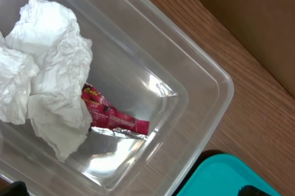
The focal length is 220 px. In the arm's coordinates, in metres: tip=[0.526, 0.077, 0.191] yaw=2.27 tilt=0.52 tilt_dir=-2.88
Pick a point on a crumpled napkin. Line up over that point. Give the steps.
Crumpled napkin: at (19, 75)
Spot straight below the gripper: (97, 143)
Offset right in the picture ≈ -0.084 m
Offset up in the picture ≈ 0.076 m
Picture right, in the arm's axes = (cos(yaw), sin(yaw)) = (cos(2.27), sin(2.27)) = (-0.644, 0.765)
Picture up, in the arm's axes = (-sin(yaw), cos(yaw)) = (-0.765, -0.644)
Move = offset right × picture right + offset up × picture up = -0.084 × (-0.644, 0.765) + 0.076 × (-0.765, -0.644) = (-0.004, -0.113) m
Goal = tip + move = (0.526, 0.077) + (-0.004, -0.113) = (0.522, -0.036) m
Length of the move = √((-0.004)² + (-0.113)²) = 0.113 m
Already lined up (within 0.02 m)? 0.113 ≥ 0.02, so no
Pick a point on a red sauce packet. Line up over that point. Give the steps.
Red sauce packet: at (114, 119)
Spot straight below the gripper: (97, 143)
Offset right in the picture ≈ 0.016 m
Offset up in the picture ≈ 0.032 m
Picture right, in the arm's axes = (cos(yaw), sin(yaw)) = (cos(2.27), sin(2.27)) = (-0.644, 0.765)
Picture up, in the arm's axes = (-sin(yaw), cos(yaw)) = (-0.765, -0.644)
Move = offset right × picture right + offset up × picture up = 0.016 × (-0.644, 0.765) + 0.032 × (-0.765, -0.644) = (-0.035, -0.008) m
Goal = tip + move = (0.526, 0.077) + (-0.035, -0.008) = (0.491, 0.069) m
Length of the move = √((-0.035)² + (-0.008)²) = 0.036 m
Already lined up (within 0.02 m)? 0.036 ≥ 0.02, so no
